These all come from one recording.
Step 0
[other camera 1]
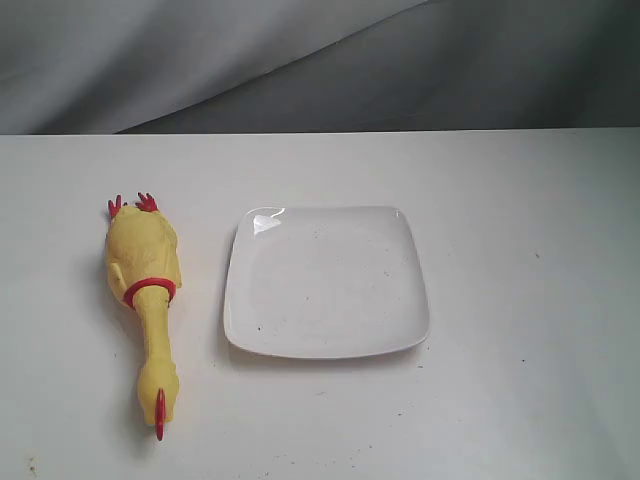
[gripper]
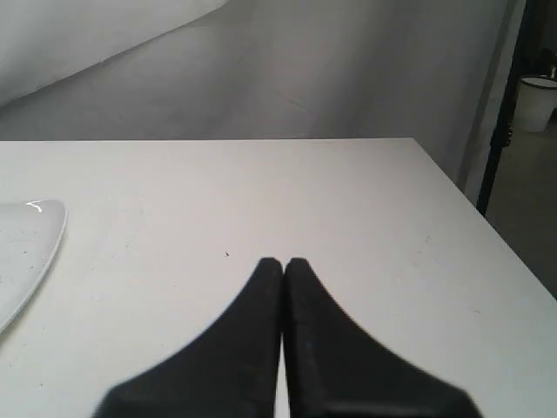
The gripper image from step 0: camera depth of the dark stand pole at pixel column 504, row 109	78.2 cm
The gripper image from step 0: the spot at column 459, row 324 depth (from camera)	35.7 cm
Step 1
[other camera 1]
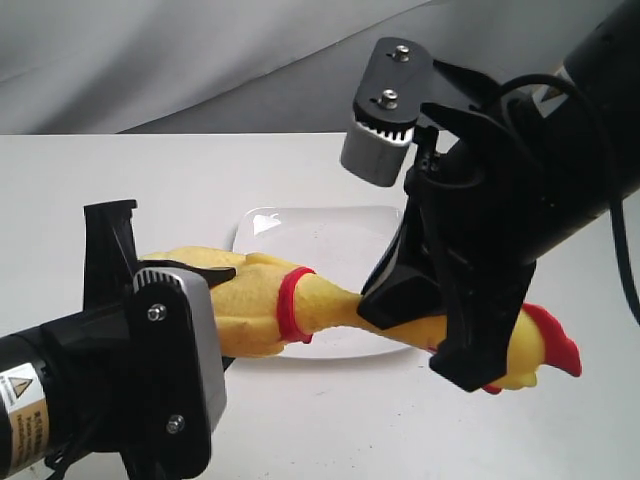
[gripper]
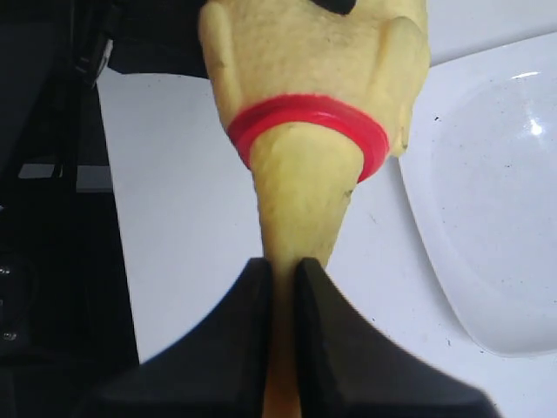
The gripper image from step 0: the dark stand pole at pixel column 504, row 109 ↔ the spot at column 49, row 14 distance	82.9 cm
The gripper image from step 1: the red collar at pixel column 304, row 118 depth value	13.1 cm
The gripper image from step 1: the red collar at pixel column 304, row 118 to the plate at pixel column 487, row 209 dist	27.4 cm
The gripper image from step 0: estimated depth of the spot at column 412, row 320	35.9 cm
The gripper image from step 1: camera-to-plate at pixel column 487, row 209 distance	34.9 cm
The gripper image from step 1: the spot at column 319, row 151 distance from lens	13.1 cm
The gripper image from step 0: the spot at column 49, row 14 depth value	76.5 cm
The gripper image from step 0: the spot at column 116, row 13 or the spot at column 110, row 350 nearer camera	the spot at column 110, row 350
